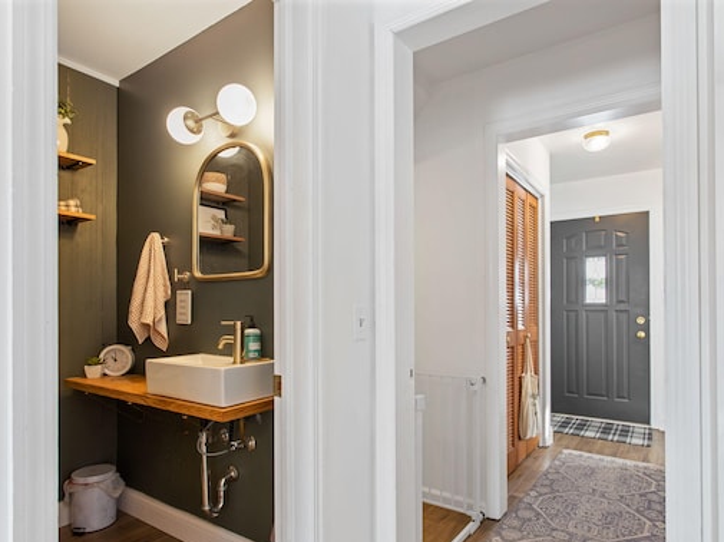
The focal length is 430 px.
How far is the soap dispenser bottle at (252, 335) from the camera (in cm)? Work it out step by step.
Endpoints: (251, 315), (251, 360)
Real size ≈ 20.1 cm
Size in the image = 360 − 315 = 45 px
Distance from the camera = focal length × real size / size in the image = 430 × 20.1 / 45 = 192.1 cm
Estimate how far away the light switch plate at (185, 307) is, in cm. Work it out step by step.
Endpoints: (184, 289), (184, 325)
Real size ≈ 18.7 cm
Size in the image = 325 − 289 = 36 px
Distance from the camera = focal length × real size / size in the image = 430 × 18.7 / 36 = 223.4 cm
